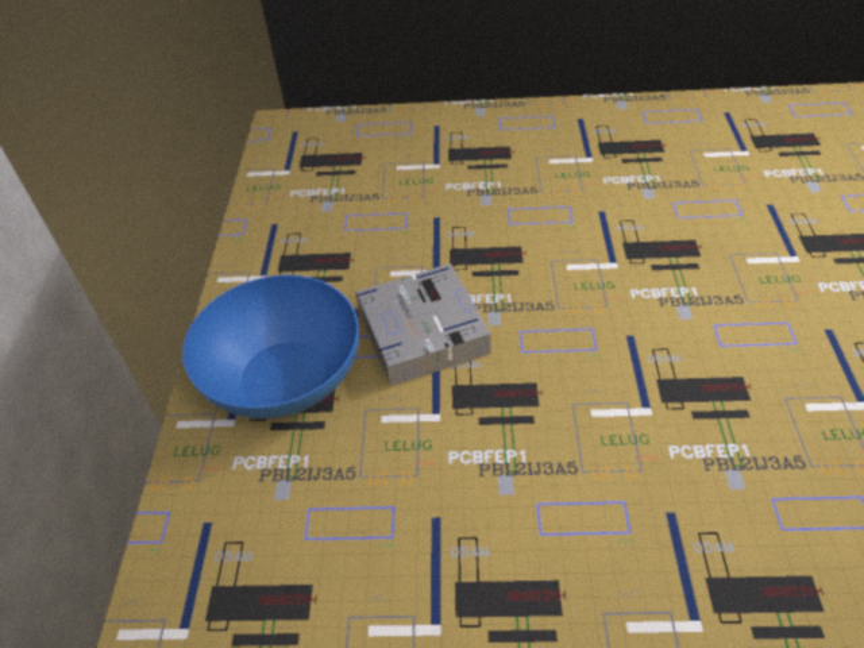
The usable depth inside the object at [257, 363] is 0.045 m.
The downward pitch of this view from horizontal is 48 deg.
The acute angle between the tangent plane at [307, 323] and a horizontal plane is 44 deg.
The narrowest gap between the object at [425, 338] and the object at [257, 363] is 0.014 m.
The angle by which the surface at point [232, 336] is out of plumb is 42 deg.
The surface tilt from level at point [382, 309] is 0 deg.
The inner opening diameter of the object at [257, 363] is 0.125 m.
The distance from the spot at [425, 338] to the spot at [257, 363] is 0.136 m.
